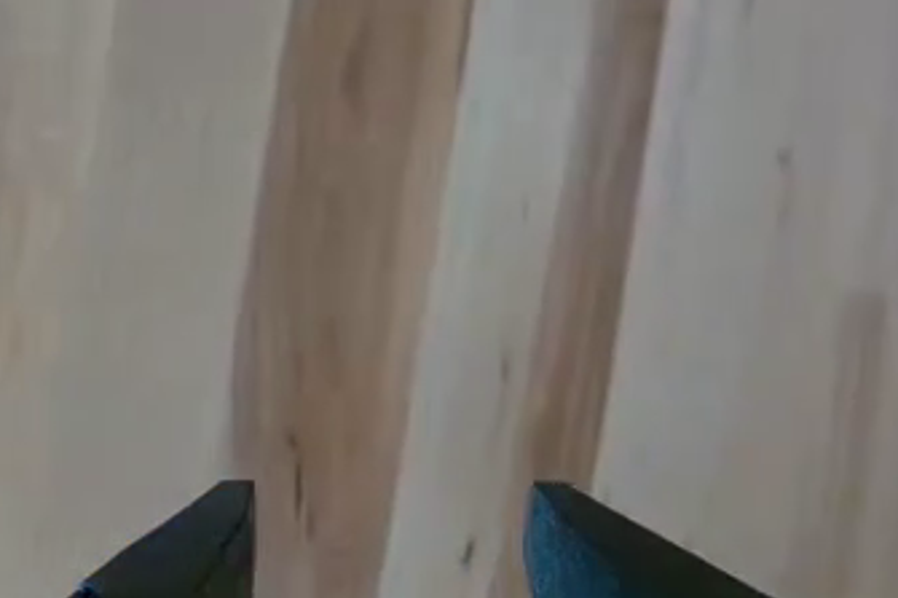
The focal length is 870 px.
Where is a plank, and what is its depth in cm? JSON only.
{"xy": [513, 371], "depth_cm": 20.2}
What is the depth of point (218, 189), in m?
0.212
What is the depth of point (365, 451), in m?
0.206
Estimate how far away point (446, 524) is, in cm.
20.4
